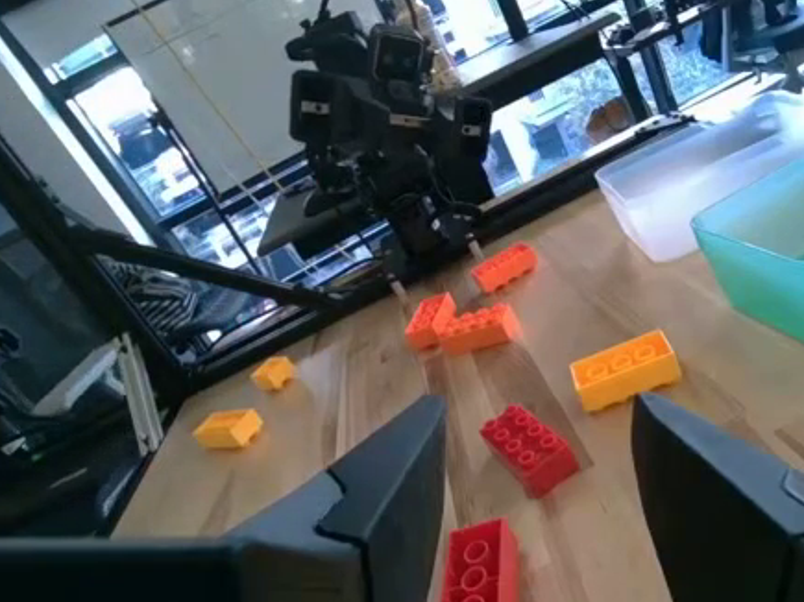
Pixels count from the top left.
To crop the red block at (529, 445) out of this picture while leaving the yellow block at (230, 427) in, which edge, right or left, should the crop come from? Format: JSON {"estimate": "right"}
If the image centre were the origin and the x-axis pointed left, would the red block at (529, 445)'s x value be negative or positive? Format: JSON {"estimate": "negative"}
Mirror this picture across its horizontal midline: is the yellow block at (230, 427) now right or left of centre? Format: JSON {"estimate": "left"}
